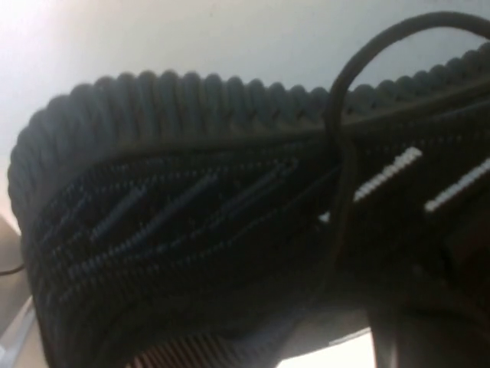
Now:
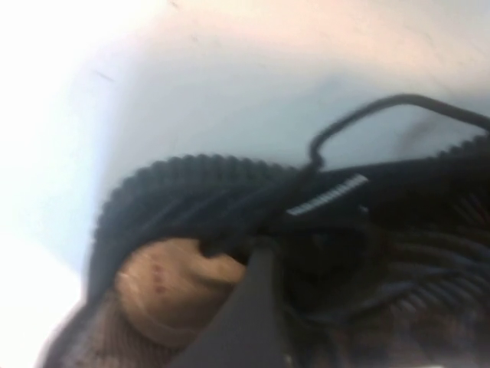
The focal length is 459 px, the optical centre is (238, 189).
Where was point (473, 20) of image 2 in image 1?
out of view
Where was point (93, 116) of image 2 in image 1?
out of view
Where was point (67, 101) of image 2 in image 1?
out of view
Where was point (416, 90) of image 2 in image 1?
out of view
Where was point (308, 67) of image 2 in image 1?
out of view
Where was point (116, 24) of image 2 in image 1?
out of view
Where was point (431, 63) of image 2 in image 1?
out of view
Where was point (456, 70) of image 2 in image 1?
out of view
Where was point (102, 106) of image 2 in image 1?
out of view
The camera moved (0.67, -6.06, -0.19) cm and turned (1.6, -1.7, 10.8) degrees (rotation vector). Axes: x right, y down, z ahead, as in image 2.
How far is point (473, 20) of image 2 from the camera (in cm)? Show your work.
In image 1: out of view, so can't triangulate
Estimated depth ≈ 17.6 cm
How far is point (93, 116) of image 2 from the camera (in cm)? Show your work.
In image 1: out of view, so can't triangulate
Estimated depth ≈ 20.5 cm
